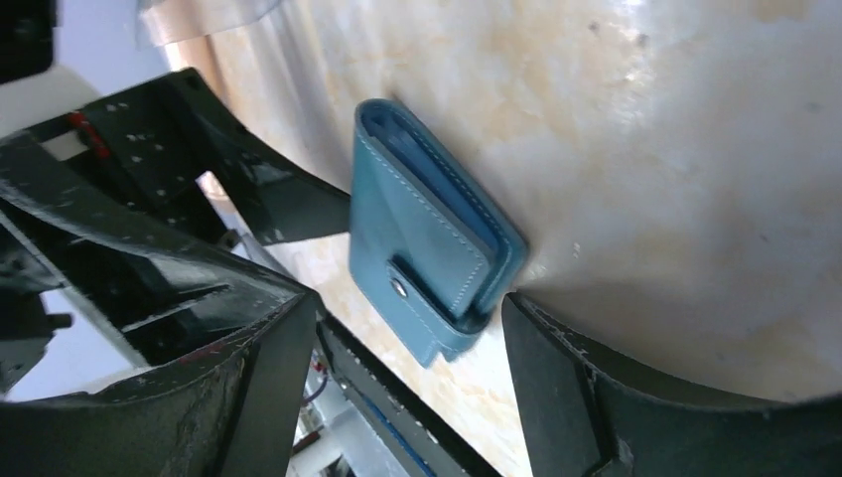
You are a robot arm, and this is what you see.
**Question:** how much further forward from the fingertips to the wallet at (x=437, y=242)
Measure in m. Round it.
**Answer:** 0.01 m

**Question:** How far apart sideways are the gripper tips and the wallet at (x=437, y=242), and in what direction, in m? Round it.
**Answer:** 0.01 m to the right

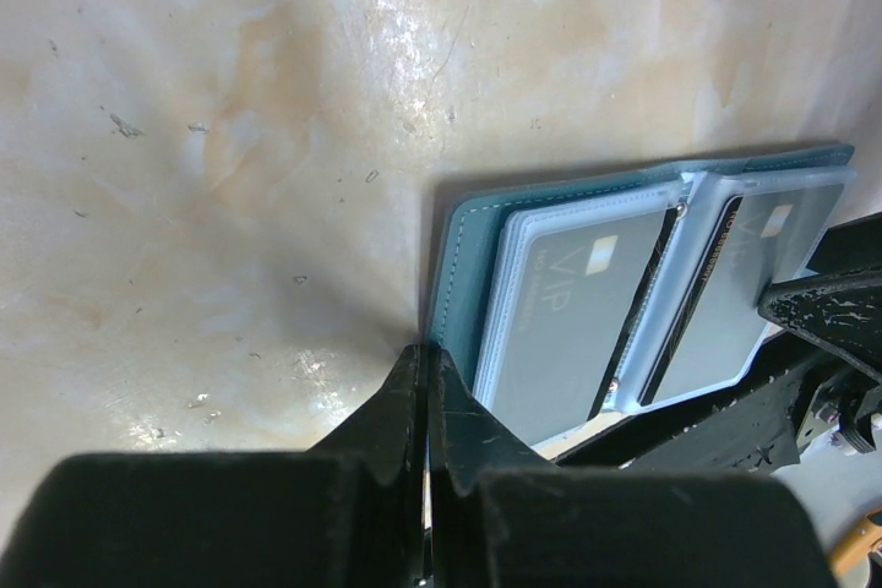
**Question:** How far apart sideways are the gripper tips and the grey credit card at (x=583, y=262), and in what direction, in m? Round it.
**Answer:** 0.04 m to the right

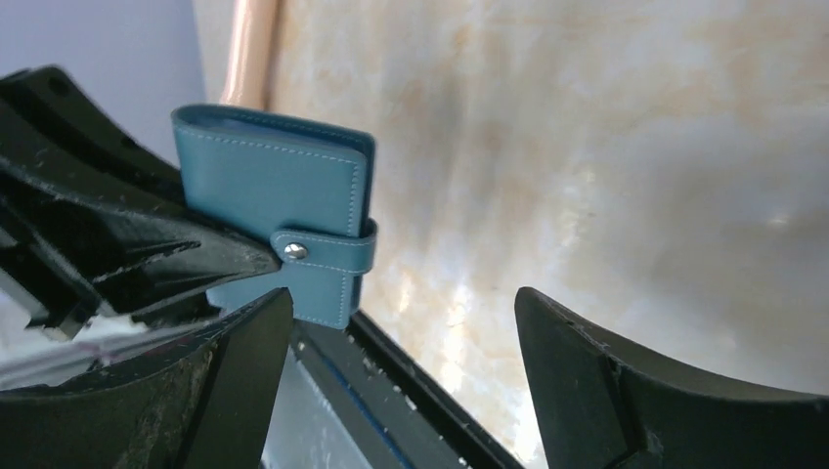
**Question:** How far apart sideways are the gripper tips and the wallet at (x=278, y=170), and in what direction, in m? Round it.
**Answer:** 0.05 m to the left

